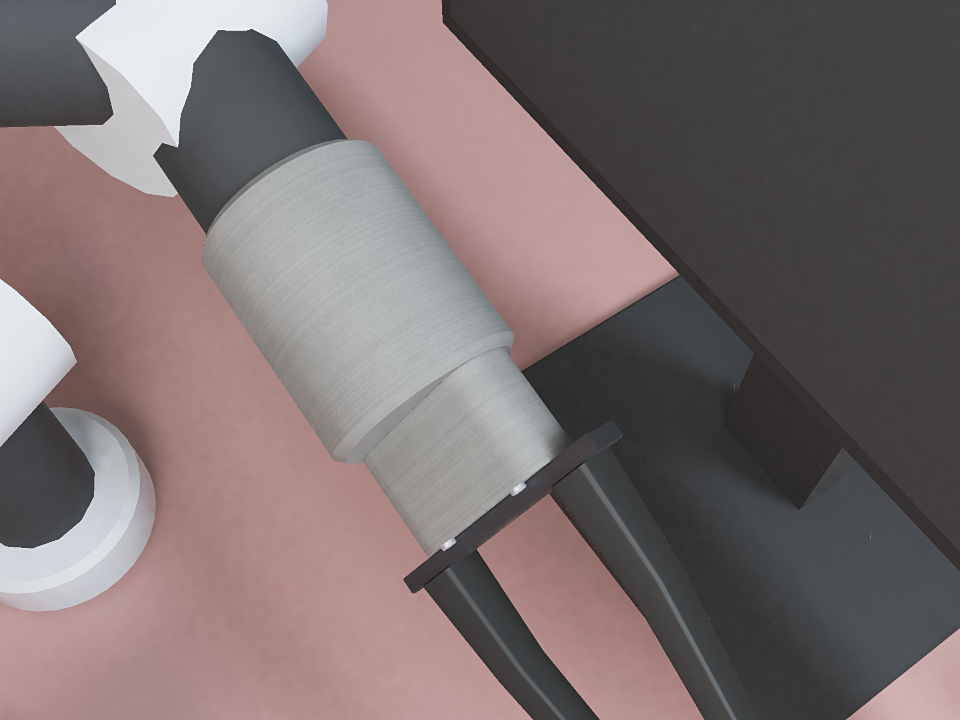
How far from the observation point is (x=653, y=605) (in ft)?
0.917

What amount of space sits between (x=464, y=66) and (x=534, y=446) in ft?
1.400

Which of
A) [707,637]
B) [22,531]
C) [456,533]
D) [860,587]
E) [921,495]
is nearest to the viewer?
[707,637]

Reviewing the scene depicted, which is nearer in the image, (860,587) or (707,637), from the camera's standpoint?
(707,637)

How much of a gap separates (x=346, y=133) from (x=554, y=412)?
0.741ft

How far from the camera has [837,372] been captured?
1.306 feet

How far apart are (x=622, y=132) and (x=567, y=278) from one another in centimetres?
14.7

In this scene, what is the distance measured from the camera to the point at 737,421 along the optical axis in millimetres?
510

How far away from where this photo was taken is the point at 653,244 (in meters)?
0.471

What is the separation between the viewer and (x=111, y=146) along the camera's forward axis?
0.341m

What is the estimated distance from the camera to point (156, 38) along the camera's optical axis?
305 millimetres

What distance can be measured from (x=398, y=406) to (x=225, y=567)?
249 millimetres

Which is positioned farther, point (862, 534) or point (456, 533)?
point (862, 534)

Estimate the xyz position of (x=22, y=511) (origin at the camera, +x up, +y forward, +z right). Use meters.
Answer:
(-0.063, 0.440, -0.190)

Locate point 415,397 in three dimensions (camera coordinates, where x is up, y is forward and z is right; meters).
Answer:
(-0.010, 0.292, -0.018)

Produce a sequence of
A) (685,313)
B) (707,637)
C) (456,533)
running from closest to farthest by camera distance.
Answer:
(707,637) → (456,533) → (685,313)

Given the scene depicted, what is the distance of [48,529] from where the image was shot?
0.460m

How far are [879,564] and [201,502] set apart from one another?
323 mm

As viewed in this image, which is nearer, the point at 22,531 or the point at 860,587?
the point at 22,531

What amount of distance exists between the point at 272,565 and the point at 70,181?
0.272 m

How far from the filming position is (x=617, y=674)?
0.475 m

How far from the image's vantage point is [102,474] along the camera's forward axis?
487 mm

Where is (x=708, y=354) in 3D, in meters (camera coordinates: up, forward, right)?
(0.003, 0.545, 0.118)
